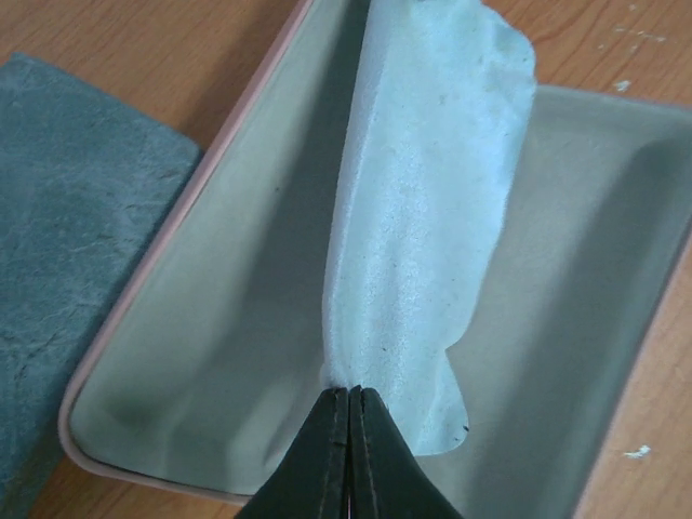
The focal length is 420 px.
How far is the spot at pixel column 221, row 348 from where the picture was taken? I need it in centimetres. Measured from the camera, the spot at pixel column 221, row 348 is 13.6 cm away.
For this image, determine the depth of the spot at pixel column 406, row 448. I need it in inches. The spot at pixel column 406, row 448 is at a depth of 2.6 in.
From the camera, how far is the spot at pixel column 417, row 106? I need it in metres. Relative to the camera, the spot at pixel column 417, row 106 sits at a depth of 0.137 m.
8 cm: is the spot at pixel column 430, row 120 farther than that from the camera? Yes.
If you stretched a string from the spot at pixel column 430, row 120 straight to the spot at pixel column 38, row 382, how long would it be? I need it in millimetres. Measured point to point, the spot at pixel column 430, row 120 and the spot at pixel column 38, row 382 are 135 mm apart.
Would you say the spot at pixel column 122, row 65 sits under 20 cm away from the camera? Yes.
